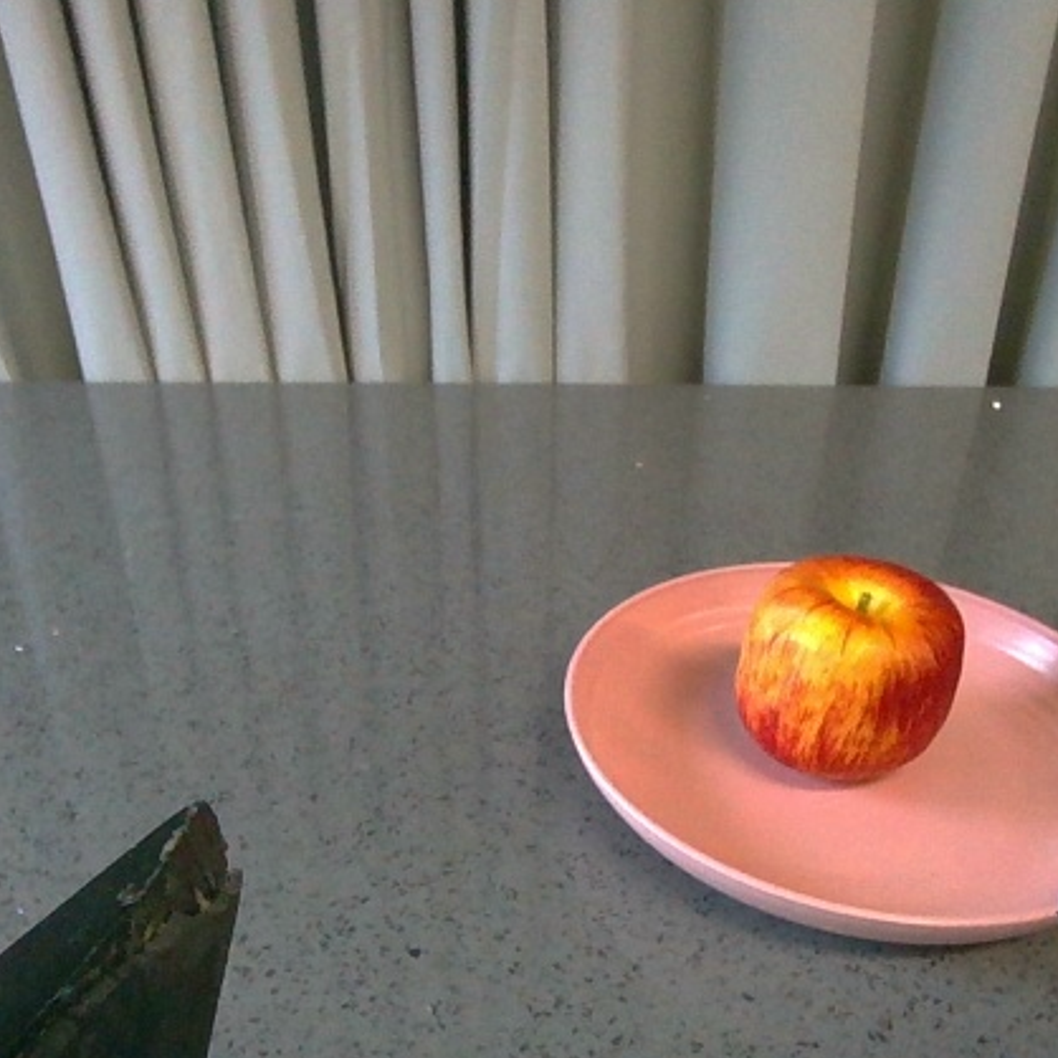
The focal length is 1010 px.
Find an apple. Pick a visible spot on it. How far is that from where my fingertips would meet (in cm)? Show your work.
Where the fingertips would meet: pixel (629, 817), depth ≈ 10.2 cm
Apple: pixel (854, 639), depth ≈ 30.1 cm
Forward = object depth - fingertip depth = 30.1 - 10.2 = 19.9 cm
Right of the fingertips ≈ 8.4 cm
Down from the fingertips ≈ -1.1 cm
Distance = √(forward² + right² + down²) = √(19.9² + 8.4² + (-1.1)²) = 21.6 cm
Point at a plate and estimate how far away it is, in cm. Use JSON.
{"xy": [950, 849], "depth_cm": 31.0}
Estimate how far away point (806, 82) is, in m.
0.615
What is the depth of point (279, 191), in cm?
65.1
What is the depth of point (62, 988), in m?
0.071
